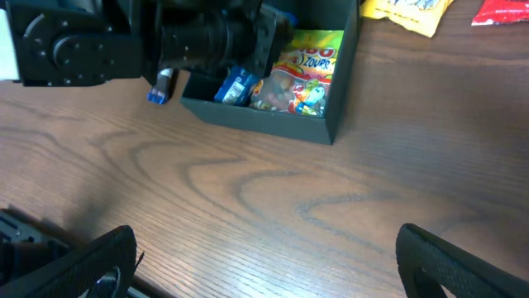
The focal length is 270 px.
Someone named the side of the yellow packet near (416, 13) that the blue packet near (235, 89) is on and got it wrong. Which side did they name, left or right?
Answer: right
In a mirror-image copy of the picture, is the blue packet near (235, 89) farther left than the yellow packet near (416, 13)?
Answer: no
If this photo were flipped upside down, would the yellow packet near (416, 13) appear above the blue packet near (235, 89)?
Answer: no
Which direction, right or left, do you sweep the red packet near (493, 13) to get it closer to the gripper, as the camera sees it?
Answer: left
